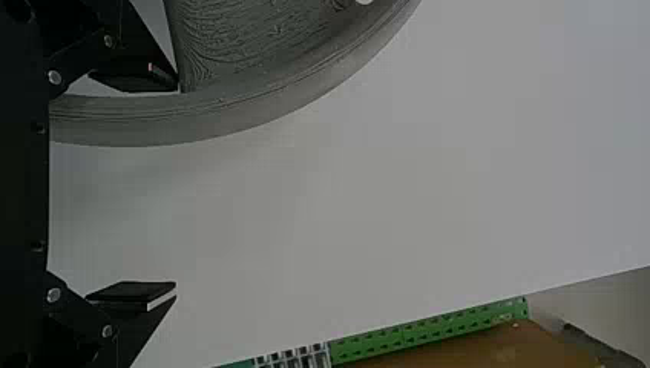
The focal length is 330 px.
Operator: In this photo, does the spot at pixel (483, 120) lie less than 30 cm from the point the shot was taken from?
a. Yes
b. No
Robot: a.
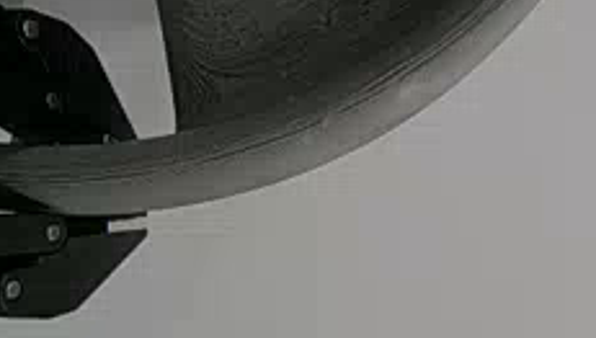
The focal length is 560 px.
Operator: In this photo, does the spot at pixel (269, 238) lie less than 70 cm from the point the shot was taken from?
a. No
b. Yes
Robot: b.
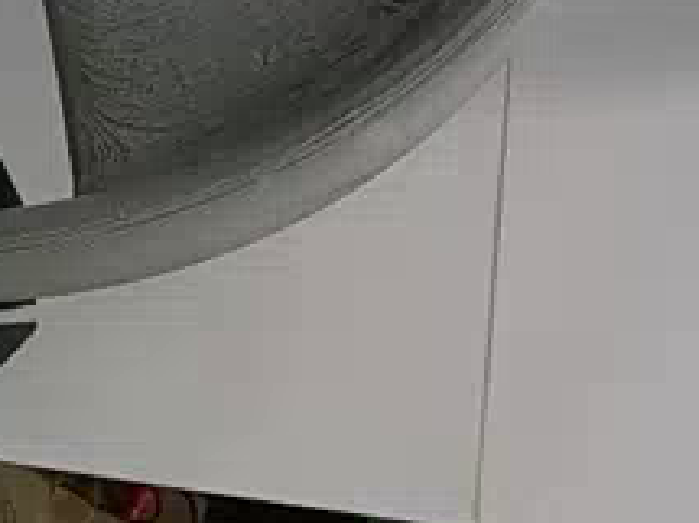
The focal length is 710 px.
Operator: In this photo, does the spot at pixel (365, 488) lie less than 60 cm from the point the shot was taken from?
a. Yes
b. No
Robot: a.
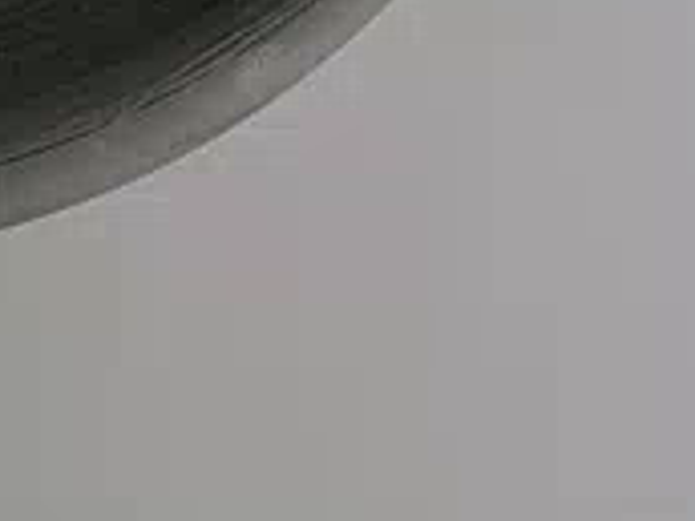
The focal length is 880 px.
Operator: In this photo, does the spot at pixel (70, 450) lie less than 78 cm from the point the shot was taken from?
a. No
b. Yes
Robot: b.
